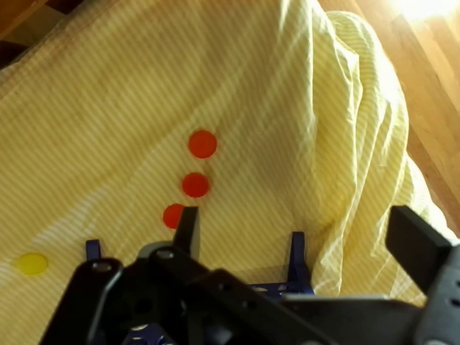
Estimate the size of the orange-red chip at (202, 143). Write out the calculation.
Physical size ≈ 3.3 cm
Opposite edges: (202, 130), (202, 158)
Size in pixels = 158 - 130 = 28 px
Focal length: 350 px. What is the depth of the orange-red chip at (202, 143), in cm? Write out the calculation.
Depth = focal length · physical size / size in pixels = 350 · 3.3 / 28 = 41.2 cm
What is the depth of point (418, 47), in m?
1.248
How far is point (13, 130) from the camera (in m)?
0.374
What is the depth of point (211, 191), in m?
0.421
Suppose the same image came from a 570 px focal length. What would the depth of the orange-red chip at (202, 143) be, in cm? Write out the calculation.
Depth = focal length · physical size / size in pixels = 570 · 3.3 / 28 = 67.2 cm
